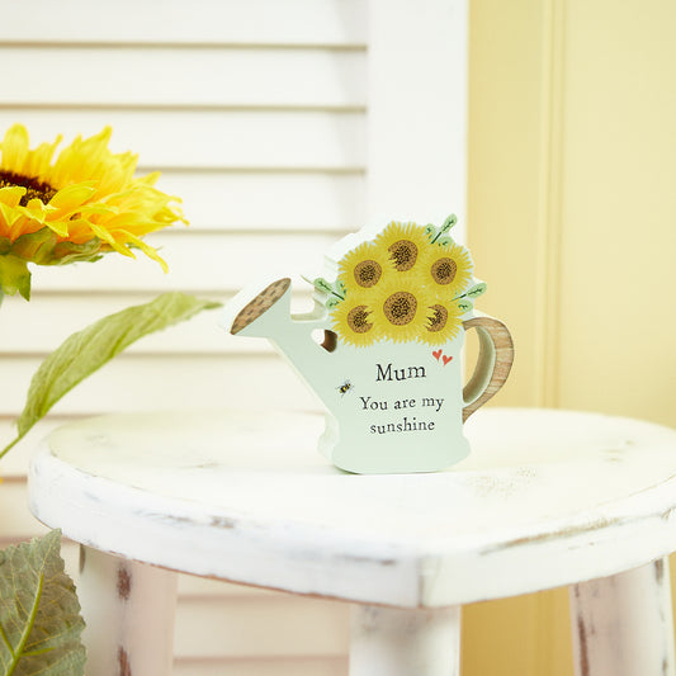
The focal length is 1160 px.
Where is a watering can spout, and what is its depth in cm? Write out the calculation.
Pixel: (283, 329)
Edges: (240, 292), (329, 367)
Size in the image = √((329 − 240)² + (367 − 292)²) = 116 px
Actual size ≈ 4.9 cm
Depth = focal length × actual size / size in the image = 1160 × 4.9 / 116 = 49.0 cm
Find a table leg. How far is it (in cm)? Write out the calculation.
Pixel: (126, 615)
Edges: (109, 554), (142, 675)
Size in the image = √((142 − 109)² + (675 − 554)²) = 125 px
Actual size ≈ 5.7 cm
Depth = focal length × actual size / size in the image = 1160 × 5.7 / 125 = 52.9 cm
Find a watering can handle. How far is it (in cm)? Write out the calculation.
Pixel: (487, 362)
Edges: (463, 421), (496, 320)
Size in the image = √((496 − 463)² + (421 − 320)²) = 106 px
Actual size ≈ 4.7 cm
Depth = focal length × actual size / size in the image = 1160 × 4.7 / 106 = 51.4 cm
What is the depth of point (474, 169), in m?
0.702
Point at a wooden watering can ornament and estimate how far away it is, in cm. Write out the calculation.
Pixel: (386, 345)
Edges: (330, 251), (454, 462)
Size in the image = √((454 − 330)² + (462 − 251)²) = 245 px
Actual size ≈ 10.4 cm
Depth = focal length × actual size / size in the image = 1160 × 10.4 / 245 = 49.2 cm
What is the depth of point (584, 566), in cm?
42.1
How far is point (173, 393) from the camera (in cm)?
67.8
